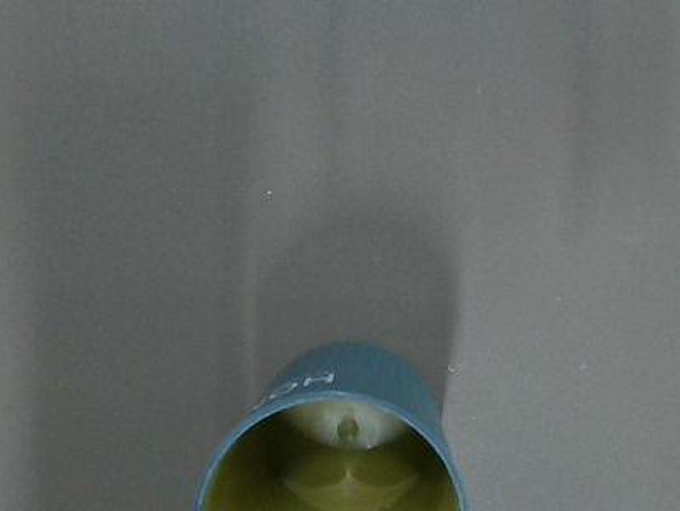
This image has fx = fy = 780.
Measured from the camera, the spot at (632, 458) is 32.2 cm away.
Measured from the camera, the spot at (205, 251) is 32.8 cm away.
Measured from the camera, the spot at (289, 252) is 32.5 cm away.
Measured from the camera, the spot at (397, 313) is 32.4 cm away.
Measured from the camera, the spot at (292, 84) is 31.9 cm away.
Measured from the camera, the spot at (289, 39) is 31.8 cm away.
